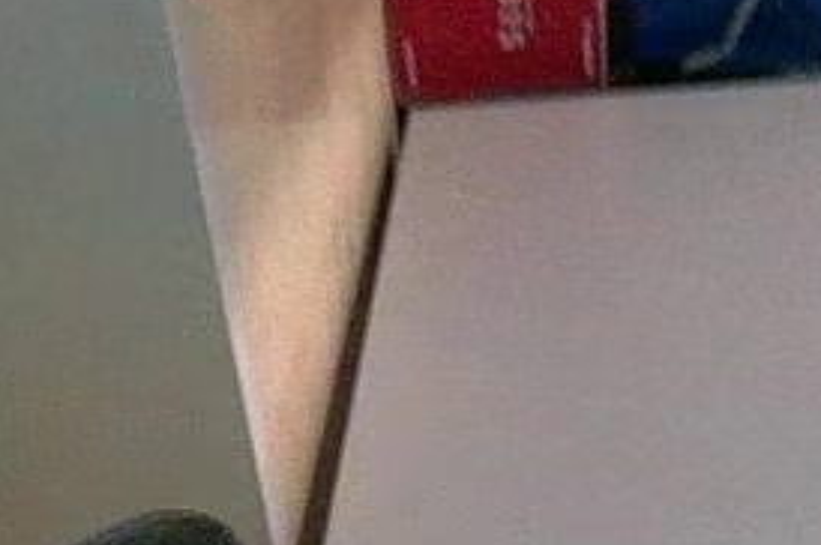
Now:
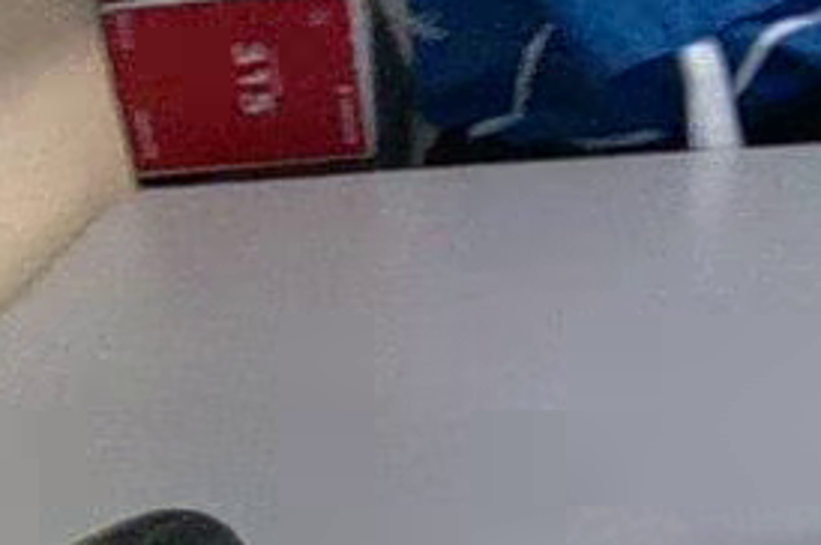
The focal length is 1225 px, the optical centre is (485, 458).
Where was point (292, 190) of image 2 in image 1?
[566, 109]
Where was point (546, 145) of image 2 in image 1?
[753, 72]
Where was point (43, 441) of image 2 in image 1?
[535, 270]
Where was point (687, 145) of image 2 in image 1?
out of view
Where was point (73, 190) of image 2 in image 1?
[388, 108]
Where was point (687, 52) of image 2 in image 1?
out of view
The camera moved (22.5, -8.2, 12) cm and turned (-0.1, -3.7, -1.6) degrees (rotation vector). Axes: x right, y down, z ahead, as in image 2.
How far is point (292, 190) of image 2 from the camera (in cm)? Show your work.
In image 1: (566, 109)
Lens distortion: small
With the camera's turn undone = (566, 109) rotated by (0.1, 3.7, 1.6) degrees = (656, 108)
Shift in x = 656 − 292 = 364 px
Pixels from centre = 656 − 485 = 171 px
Depth = (focal length × move right − pixels from centre × move ahead) / shift = (1225 × 22.5 − 171 × 12) / 364 = (27562.5 − 2052) / 364 = 25510.5 / 364 = 70.1 cm
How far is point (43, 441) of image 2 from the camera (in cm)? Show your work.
In image 1: (535, 270)
Lens distortion: small
With the camera's turn undone = (535, 270) rotated by (0.1, 3.7, 1.6) degrees = (620, 269)
Shift in x = 620 − 43 = 577 px
Pixels from centre = 620 − 485 = 135 px
Depth = (focal length × move right − pixels from centre × move ahead) / shift = (1225 × 22.5 − 135 × 12) / 577 = (27562.5 − 1620) / 577 = 25942.5 / 577 = 45.0 cm
